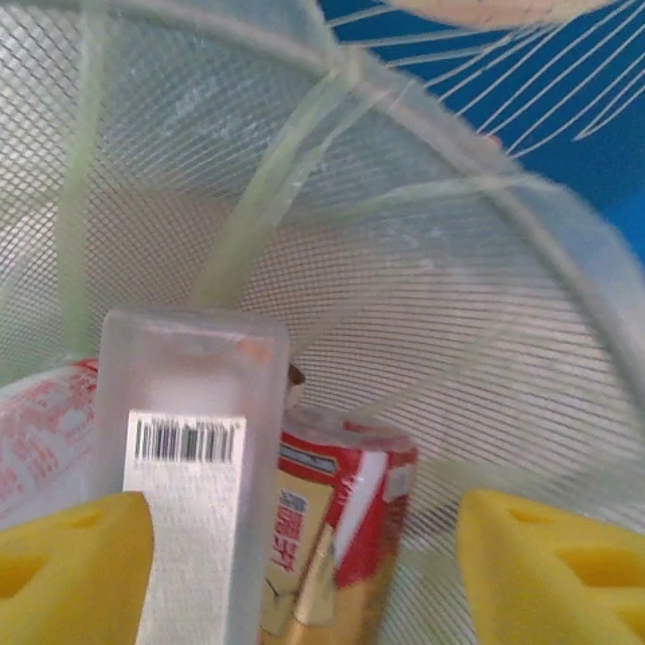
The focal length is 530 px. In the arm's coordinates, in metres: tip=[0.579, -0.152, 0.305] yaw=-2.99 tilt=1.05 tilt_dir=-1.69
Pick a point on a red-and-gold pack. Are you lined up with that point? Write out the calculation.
Red-and-gold pack: at (335, 538)
Spot straight below the gripper: (198, 562)
Gap right in the image ~ 0.052 m
Gap up in the image ~ 0.012 m
Image right, in the arm's axes = (cos(yaw), sin(yaw)) = (cos(-2.99), sin(-2.99)) = (-0.989, -0.151)
Image up, in the arm's axes = (-sin(yaw), cos(yaw)) = (0.151, -0.989)
Move = gap right * image right + gap up * image up = 0.052 * (-0.989, -0.151) + 0.012 * (0.151, -0.989) = (-0.050, -0.020) m
Goal = tip + move = (0.579, -0.152) + (-0.050, -0.020) = (0.529, -0.172) m
Length of the move = sqrt((-0.050)**2 + (-0.020)**2) = 0.054 m
Lined up (within 0.02 m)? 0.054 >= 0.02, so no
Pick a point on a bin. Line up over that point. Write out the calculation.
Bin: at (441, 269)
Spot straight below the gripper: (198, 562)
Gap right in the image ~ 0.064 m
Gap up in the image ~ 0.089 m
Image right, in the arm's axes = (cos(yaw), sin(yaw)) = (cos(-2.99), sin(-2.99)) = (-0.989, -0.151)
Image up, in the arm's axes = (-sin(yaw), cos(yaw)) = (0.151, -0.989)
Move = gap right * image right + gap up * image up = 0.064 * (-0.989, -0.151) + 0.089 * (0.151, -0.989) = (-0.050, -0.098) m
Goal = tip + move = (0.579, -0.152) + (-0.050, -0.098) = (0.529, -0.250) m
Length of the move = sqrt((-0.050)**2 + (-0.098)**2) = 0.110 m
Lined up already (within 0.02 m)? 0.110 >= 0.02, so no
